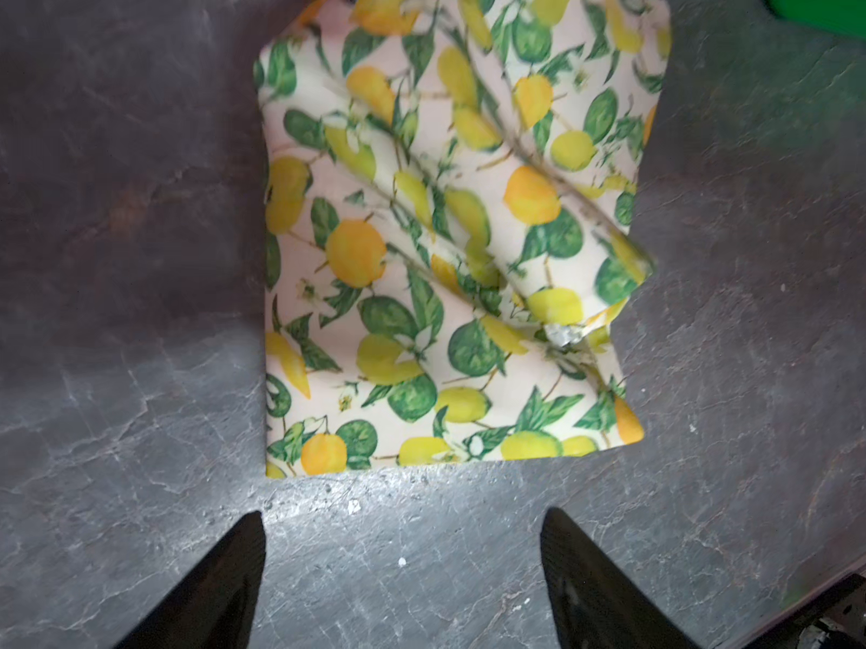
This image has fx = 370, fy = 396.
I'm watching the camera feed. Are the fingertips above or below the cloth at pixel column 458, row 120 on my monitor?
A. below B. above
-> A.
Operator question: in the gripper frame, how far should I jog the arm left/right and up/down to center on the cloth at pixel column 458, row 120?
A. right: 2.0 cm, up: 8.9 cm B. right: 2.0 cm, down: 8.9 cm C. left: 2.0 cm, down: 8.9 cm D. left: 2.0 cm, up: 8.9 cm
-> A.
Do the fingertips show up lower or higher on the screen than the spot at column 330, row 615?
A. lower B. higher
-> B.
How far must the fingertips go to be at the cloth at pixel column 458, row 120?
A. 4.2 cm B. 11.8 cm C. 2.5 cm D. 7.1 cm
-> B.
